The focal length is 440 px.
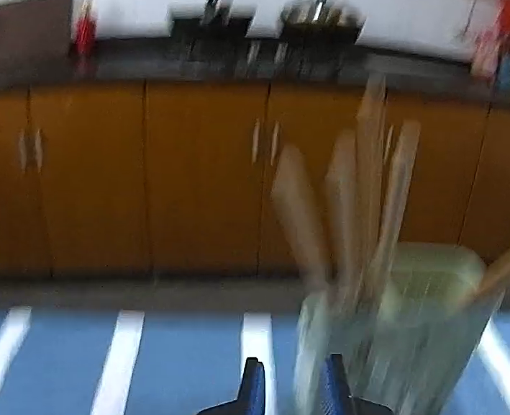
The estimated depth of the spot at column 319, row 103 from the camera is 1.36 m.
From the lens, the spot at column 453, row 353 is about 0.29 m away.
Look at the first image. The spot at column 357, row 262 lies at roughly 0.23 m from the camera.
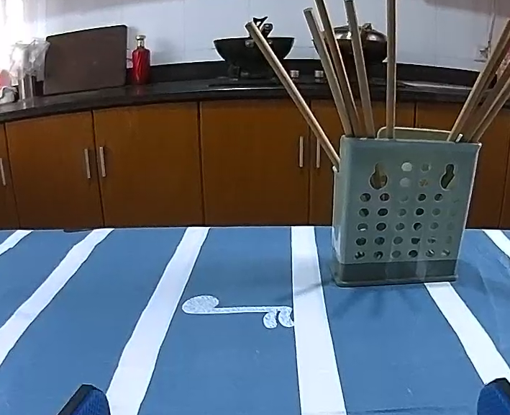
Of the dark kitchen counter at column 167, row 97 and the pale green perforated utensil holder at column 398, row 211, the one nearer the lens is the pale green perforated utensil holder.
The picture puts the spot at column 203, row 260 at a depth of 0.47 m.
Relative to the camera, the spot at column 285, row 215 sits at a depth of 1.60 m.
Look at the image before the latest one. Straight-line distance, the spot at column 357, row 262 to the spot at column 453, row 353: 0.13 m.
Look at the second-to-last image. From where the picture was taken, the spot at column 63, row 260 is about 1.49 m away.
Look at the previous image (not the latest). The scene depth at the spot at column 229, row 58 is 1.45 m.
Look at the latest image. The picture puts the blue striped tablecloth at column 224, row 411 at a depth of 0.26 m.
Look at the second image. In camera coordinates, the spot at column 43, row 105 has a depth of 1.48 m.
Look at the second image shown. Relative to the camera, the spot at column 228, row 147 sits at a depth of 1.52 m.
